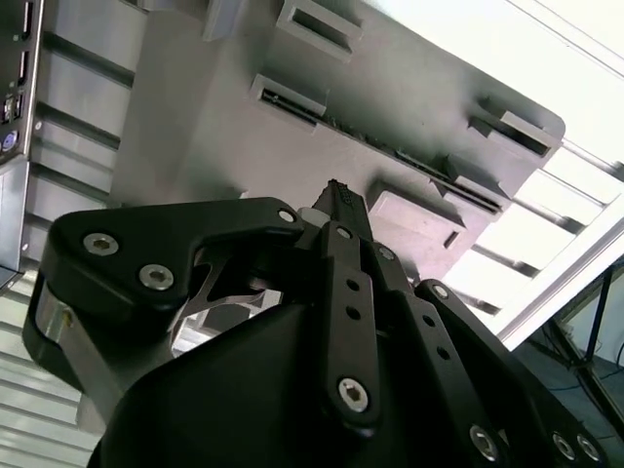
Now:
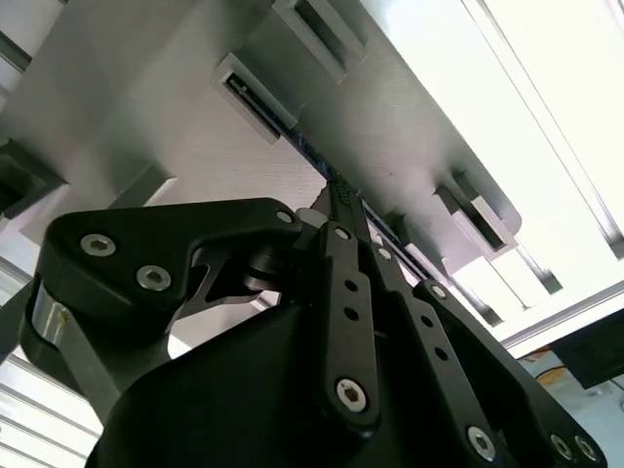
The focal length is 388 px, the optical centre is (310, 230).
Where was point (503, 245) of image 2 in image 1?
[548, 148]
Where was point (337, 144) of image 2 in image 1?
[367, 115]
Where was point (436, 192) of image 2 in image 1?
[470, 125]
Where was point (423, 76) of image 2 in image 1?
[421, 29]
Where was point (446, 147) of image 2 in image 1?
[464, 82]
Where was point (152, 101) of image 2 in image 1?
[211, 135]
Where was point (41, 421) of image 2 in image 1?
hidden
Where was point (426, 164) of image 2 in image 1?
[451, 103]
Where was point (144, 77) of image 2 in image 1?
[200, 118]
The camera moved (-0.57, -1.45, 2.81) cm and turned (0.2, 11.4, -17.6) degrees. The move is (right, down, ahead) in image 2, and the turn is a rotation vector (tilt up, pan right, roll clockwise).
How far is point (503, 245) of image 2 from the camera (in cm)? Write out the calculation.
Match in image 1: (548, 148)
Lens distortion: small
Without the rotation = (548, 148) rotated by (-0.2, -11.4, 17.6) degrees = (465, 215)
Shift in x = 465 − 503 = -38 px
Pixels from centre = 465 − 310 = 155 px
Depth = (focal length × move right − pixels from centre × move ahead) ÷ shift = (388 × (-0.57) − 155 × 2.81) ÷ (-38) = (-221.16 − 435.55) ÷ (-38) = -656.71 ÷ (-38) = 17.3 cm
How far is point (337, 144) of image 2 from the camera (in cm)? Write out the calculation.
Match in image 1: (367, 115)
Lens distortion: small
Without the rotation = (367, 115) rotated by (-0.2, -11.4, 17.6) degrees = (322, 129)
Shift in x = 322 − 337 = -15 px
Pixels from centre = 322 − 310 = 12 px
Depth = (focal length × move right − pixels from centre × move ahead) ÷ shift = (388 × (-0.57) − 12 × 2.81) ÷ (-15) = (-221.16 − 33.72) ÷ (-15) = -254.88 ÷ (-15) = 17.0 cm
